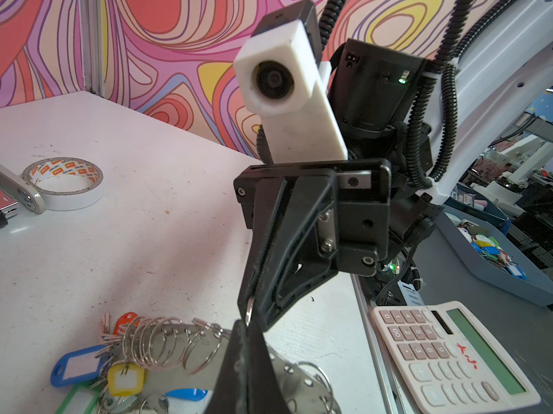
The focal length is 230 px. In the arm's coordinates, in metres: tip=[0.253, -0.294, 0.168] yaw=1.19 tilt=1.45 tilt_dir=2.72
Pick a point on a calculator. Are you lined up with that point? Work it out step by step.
Calculator: pixel (461, 373)
Going straight down, the gripper lands: below the picture
Error right in the picture: about 0.317 m
Error up in the picture: about 0.072 m
Picture right, in the arm's axes = (cos(yaw), sin(yaw)) = (cos(1.19), sin(1.19)) = (0.372, 0.928)
Picture up, in the arm's axes = (-sin(yaw), cos(yaw)) = (-0.928, 0.372)
Move = error right * picture right + error up * picture up = 0.317 * (0.372, 0.928) + 0.072 * (-0.928, 0.372) = (0.051, 0.321) m
Goal = tip + move = (0.253, -0.294) + (0.051, 0.321) = (0.304, 0.027) m
Length of the move = sqrt(0.051^2 + 0.321^2) = 0.325 m
Lined up (within 0.02 m)? 0.325 >= 0.02, so no
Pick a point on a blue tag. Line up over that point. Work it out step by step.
Blue tag: pixel (78, 367)
Going straight down, the gripper lands: below the picture
Error right in the picture: about -0.093 m
Error up in the picture: about 0.037 m
Picture right, in the arm's axes = (cos(yaw), sin(yaw)) = (cos(1.19), sin(1.19)) = (0.372, 0.928)
Picture up, in the arm's axes = (-sin(yaw), cos(yaw)) = (-0.928, 0.372)
Move = error right * picture right + error up * picture up = -0.093 * (0.372, 0.928) + 0.037 * (-0.928, 0.372) = (-0.069, -0.073) m
Goal = tip + move = (0.253, -0.294) + (-0.069, -0.073) = (0.184, -0.367) m
Length of the move = sqrt((-0.069)^2 + (-0.073)^2) = 0.100 m
Lined up to begin with (within 0.02 m)? 0.100 >= 0.02, so no
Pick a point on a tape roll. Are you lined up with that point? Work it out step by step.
Tape roll: pixel (67, 180)
Going straight down, the gripper lands: below the picture
Error right in the picture: about -0.234 m
Error up in the picture: about 0.266 m
Picture right, in the arm's axes = (cos(yaw), sin(yaw)) = (cos(1.19), sin(1.19)) = (0.372, 0.928)
Picture up, in the arm's axes = (-sin(yaw), cos(yaw)) = (-0.928, 0.372)
Move = error right * picture right + error up * picture up = -0.234 * (0.372, 0.928) + 0.266 * (-0.928, 0.372) = (-0.334, -0.118) m
Goal = tip + move = (0.253, -0.294) + (-0.334, -0.118) = (-0.081, -0.412) m
Length of the move = sqrt((-0.334)^2 + (-0.118)^2) = 0.354 m
Lined up (within 0.02 m)? 0.354 >= 0.02, so no
